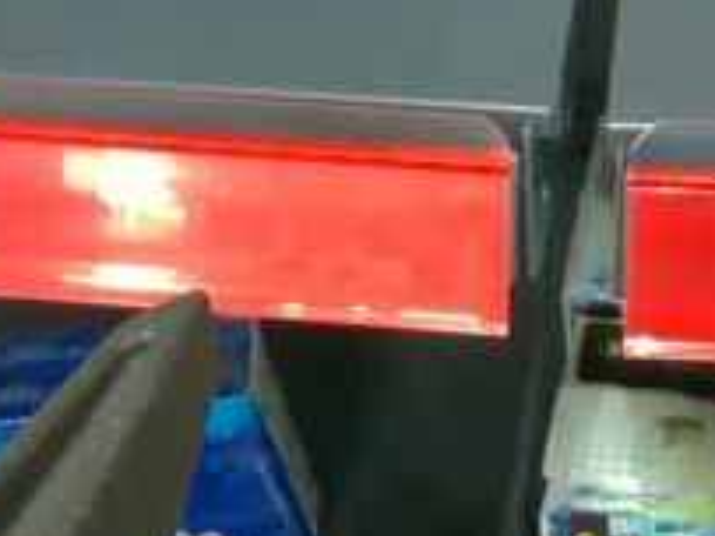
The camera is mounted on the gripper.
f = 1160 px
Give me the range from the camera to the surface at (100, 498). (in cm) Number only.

9.7

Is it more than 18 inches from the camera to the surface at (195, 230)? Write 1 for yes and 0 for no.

0

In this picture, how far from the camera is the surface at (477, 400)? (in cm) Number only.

65.2

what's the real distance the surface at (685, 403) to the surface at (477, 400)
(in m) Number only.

0.254

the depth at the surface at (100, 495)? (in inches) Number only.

3.8

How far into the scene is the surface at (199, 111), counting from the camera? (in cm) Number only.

25.4

